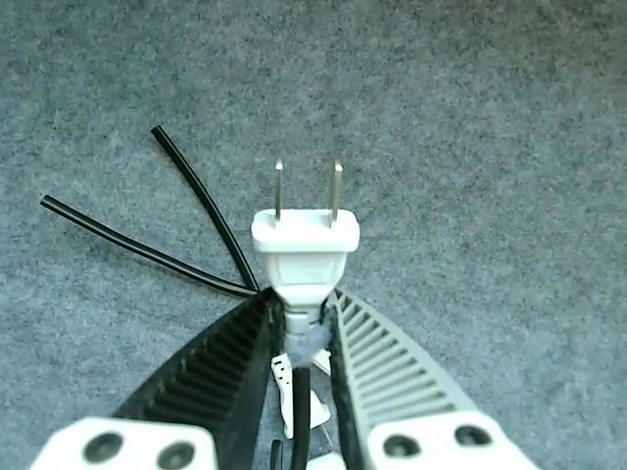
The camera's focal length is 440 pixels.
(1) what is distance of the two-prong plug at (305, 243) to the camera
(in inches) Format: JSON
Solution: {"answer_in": 4.0}
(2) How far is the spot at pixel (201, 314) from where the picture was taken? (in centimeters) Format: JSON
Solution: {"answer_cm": 22.6}
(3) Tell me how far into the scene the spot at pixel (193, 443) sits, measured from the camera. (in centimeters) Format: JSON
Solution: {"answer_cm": 7.0}
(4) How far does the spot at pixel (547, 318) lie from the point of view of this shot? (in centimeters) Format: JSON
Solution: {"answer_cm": 23.1}
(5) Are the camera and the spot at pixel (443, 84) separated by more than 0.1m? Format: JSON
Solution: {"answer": true}
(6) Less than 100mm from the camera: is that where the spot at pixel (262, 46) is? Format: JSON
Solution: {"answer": false}
